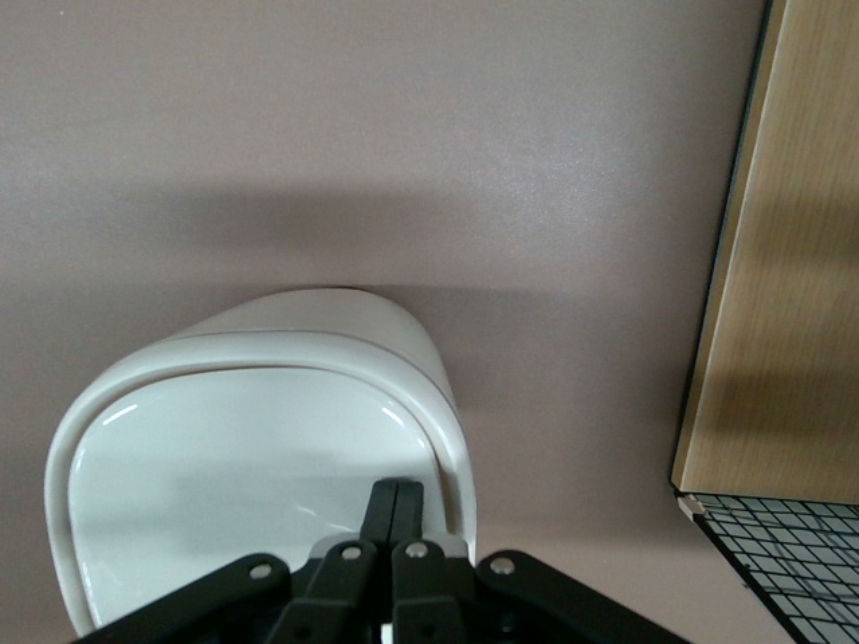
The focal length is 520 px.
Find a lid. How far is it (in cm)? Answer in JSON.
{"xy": [201, 470], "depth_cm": 15.3}
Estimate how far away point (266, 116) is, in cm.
26.1
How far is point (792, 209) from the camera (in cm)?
25.4
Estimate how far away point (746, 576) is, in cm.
23.0
